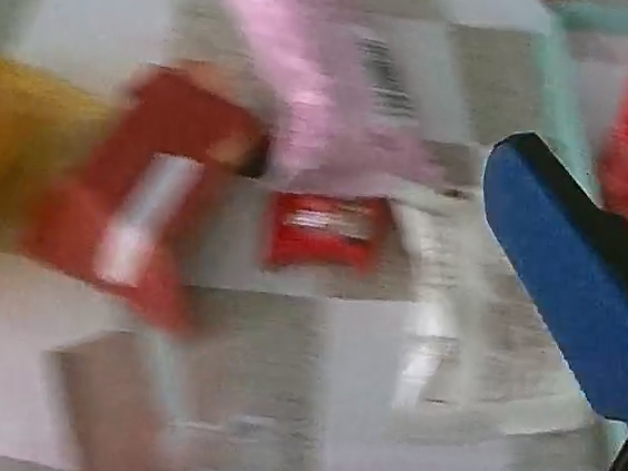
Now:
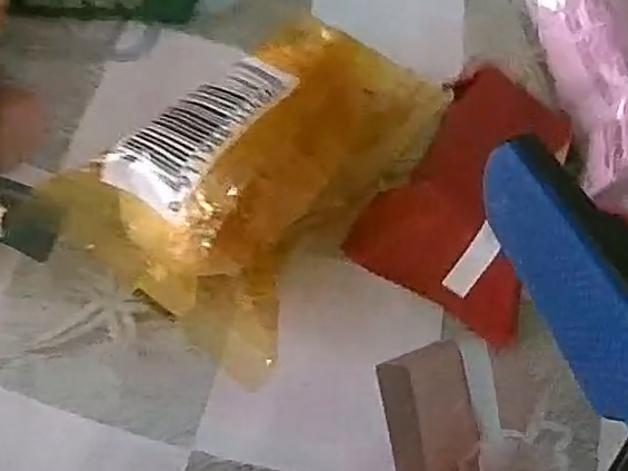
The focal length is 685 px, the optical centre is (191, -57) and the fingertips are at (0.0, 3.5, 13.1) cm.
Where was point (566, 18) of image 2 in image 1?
[261, 13]
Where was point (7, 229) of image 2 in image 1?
out of view
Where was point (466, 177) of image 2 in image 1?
[116, 177]
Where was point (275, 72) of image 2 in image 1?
out of view
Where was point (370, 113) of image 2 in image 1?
[20, 122]
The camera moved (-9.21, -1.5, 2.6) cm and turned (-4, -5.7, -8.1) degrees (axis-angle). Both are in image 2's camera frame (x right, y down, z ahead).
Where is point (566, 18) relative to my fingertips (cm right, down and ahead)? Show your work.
In image 1: (261, 13)
Lens distortion: too large to triangulate
Depth ≈ 22.3 cm
Right of the camera ≈ 13.7 cm
Down from the camera ≈ 2.7 cm
Offset = (right, down, depth) − fingertips = (13.7, 2.7, 22.3) − (0.0, 3.5, 13.1) = (13.7, -0.8, 9.2) cm
Between the fingers? no
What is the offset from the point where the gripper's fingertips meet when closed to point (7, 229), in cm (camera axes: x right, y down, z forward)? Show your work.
In image 1: out of view, so can't triangulate
Depth ≈ 18.1 cm
Right of the camera ≈ -5.3 cm
Down from the camera ≈ 8.3 cm
Offset = (right, down, depth) − fingertips = (-5.3, 8.3, 18.1) − (0.0, 3.5, 13.1) = (-5.3, 4.8, 5.0) cm
Between the fingers? no
